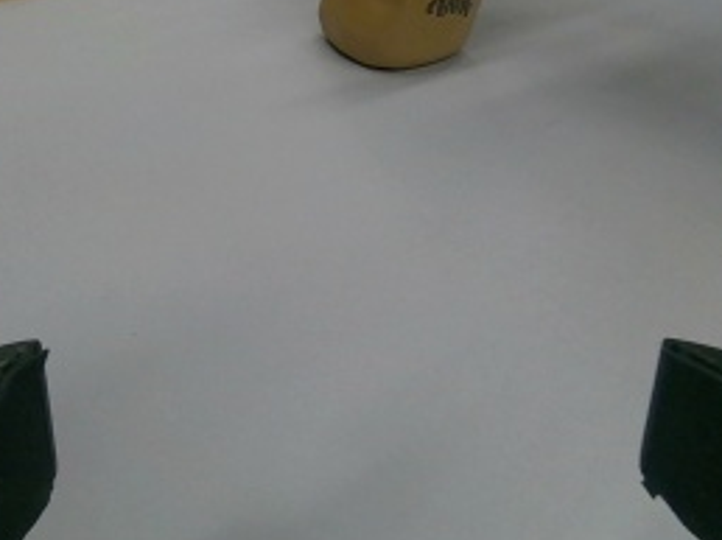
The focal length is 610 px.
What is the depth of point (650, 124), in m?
0.300
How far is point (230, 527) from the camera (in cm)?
14.3
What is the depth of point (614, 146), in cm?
28.2
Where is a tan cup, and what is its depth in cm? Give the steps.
Location: (393, 26)
Endpoints: (323, 29), (468, 29)
Size in the image = 468 − 323 = 145 px
True size ≈ 7.7 cm
Depth = focal length × true size ÷ size in the image = 610 × 7.7 ÷ 145 = 32.4 cm
